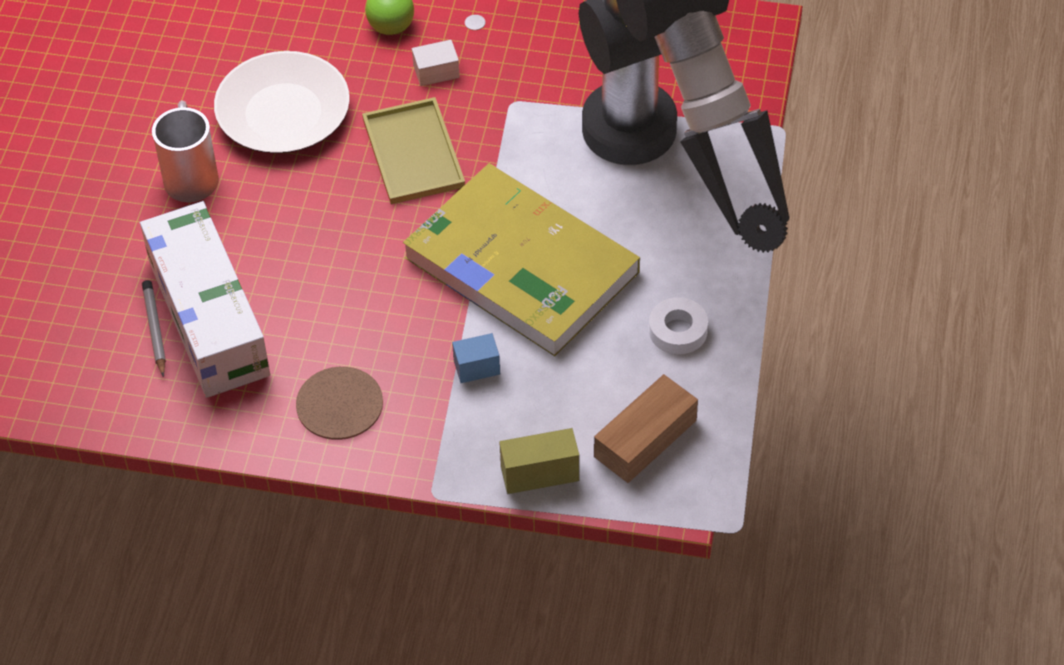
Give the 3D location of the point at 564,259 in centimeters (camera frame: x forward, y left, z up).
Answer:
(274.5, -3.6, 8.3)

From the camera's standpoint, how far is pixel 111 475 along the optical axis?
11.536ft

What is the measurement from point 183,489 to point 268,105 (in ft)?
2.57

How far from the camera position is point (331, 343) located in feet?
8.91

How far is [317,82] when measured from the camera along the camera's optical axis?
294.1cm

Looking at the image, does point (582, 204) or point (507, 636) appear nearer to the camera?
point (582, 204)

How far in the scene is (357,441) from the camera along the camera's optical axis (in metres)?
2.64

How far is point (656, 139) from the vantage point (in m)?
2.84

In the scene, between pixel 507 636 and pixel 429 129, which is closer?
pixel 429 129

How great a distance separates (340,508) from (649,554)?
0.45m

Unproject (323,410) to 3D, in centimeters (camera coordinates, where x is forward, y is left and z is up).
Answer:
(265.8, 22.9, -8.6)

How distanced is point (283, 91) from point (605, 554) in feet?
2.87

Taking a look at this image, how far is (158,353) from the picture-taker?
8.851ft

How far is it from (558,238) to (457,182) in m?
0.16

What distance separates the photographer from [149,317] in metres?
2.73

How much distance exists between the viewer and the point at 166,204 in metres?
2.84
